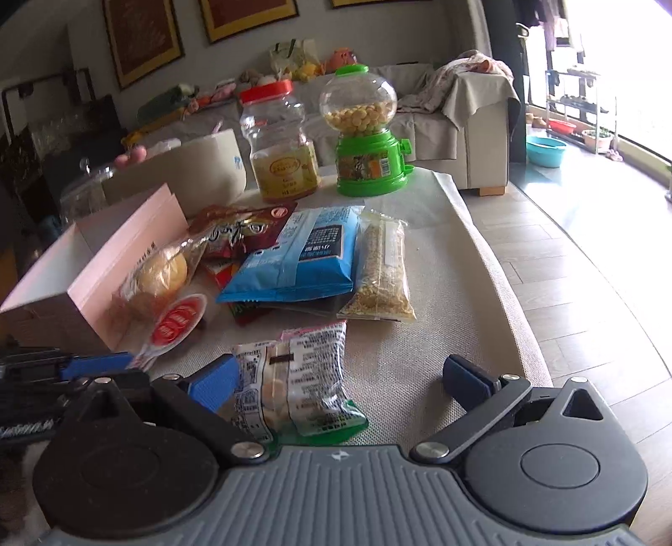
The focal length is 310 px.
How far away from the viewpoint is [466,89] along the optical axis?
1.111 metres

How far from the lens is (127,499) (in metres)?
0.035

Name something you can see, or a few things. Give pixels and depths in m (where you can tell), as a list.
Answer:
- red-lidded jar (281, 147): 0.339 m
- green candy dispenser (365, 135): 0.316 m
- blue packet (294, 260): 0.209 m
- pink box (84, 269)
- grain bar (382, 273): 0.190 m

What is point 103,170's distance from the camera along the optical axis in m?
0.583

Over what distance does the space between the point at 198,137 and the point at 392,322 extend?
2.239m

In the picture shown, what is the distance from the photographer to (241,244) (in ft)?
0.821

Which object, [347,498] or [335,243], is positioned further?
[335,243]

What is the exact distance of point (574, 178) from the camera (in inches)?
60.70

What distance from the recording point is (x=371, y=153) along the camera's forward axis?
319 millimetres

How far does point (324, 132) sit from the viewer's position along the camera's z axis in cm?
133.3

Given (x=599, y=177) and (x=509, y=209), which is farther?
(x=599, y=177)

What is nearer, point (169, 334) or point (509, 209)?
point (169, 334)

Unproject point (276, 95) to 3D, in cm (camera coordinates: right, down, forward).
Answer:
(-7.3, -21.6, 30.6)

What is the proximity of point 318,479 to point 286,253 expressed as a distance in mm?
183

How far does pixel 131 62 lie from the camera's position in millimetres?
1621

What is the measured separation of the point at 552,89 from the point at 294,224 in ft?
12.188

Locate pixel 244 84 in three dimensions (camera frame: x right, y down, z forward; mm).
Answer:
(-637, -1317, 1689)

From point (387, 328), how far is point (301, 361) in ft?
0.240
